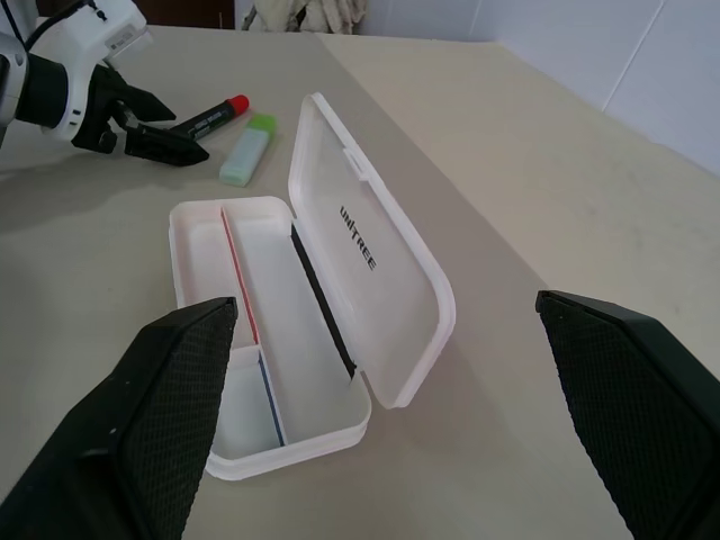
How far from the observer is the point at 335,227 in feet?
0.849

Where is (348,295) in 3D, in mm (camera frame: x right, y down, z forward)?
(-4, 13, 251)

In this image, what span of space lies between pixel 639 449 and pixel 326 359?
201 millimetres

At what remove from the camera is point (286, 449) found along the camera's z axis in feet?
0.638

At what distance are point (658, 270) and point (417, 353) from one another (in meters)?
0.322

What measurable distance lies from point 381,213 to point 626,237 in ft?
1.080

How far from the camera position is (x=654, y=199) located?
0.497 metres

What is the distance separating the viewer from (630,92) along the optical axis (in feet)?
2.141

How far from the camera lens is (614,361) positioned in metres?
0.073

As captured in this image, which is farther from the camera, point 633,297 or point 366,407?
point 633,297

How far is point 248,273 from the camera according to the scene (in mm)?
296

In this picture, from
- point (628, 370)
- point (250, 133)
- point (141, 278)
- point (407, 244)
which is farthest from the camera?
point (250, 133)

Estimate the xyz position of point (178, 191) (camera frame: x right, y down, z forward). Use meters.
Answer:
(-0.140, -0.063, 0.349)

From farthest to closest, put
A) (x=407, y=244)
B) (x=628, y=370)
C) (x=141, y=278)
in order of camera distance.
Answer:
(x=141, y=278), (x=407, y=244), (x=628, y=370)

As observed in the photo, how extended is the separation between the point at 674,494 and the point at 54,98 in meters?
0.386

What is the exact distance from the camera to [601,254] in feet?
1.293

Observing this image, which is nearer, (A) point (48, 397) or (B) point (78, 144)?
(A) point (48, 397)

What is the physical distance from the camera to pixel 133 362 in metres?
0.068

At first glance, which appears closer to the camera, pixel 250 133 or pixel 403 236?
pixel 403 236

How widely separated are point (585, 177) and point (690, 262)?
0.145 metres

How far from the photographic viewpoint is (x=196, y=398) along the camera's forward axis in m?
0.076

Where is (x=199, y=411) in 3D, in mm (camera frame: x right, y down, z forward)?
(-27, 25, 78)

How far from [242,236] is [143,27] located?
0.172 m
